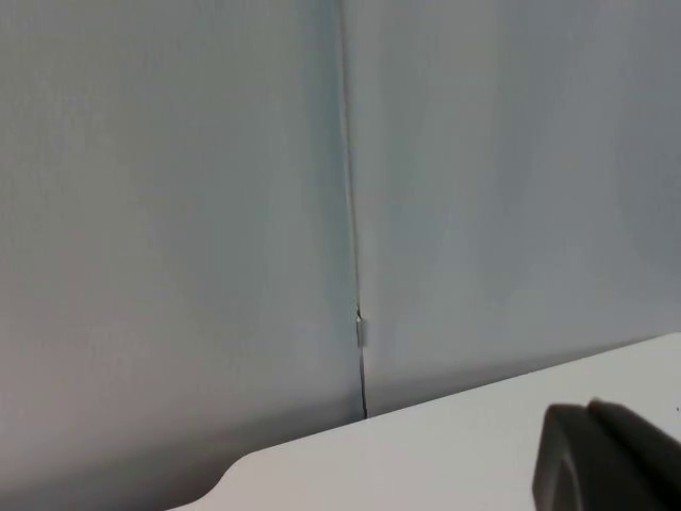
The depth of the point at [45, 295] is 49.9 centimetres.
The grey wall seen at [193, 213] is at a depth of 48.7 centimetres.
Checking the point at [187, 461] against the point at [675, 97], the one with less depth is the point at [675, 97].
The camera is separated from the point at [439, 267] by 57.2 centimetres.
The point at [55, 167] has a depth from the camera of 44.5 centimetres.
Relative to the camera, the point at [86, 292] sits at a depth of 50.6 centimetres.
From the lens, the point at [45, 446] is about 58.8 centimetres away.
